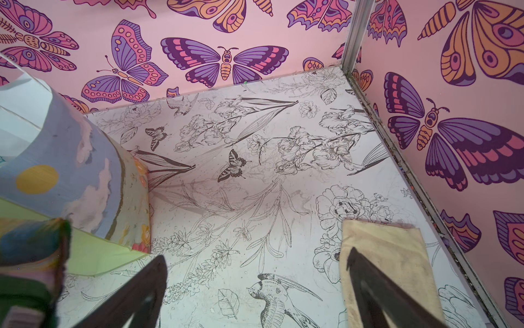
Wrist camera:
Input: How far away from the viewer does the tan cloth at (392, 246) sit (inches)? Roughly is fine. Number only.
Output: 12
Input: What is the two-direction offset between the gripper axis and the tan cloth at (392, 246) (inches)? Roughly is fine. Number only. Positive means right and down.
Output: [9, 7]
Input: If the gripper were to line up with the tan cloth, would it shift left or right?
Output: right
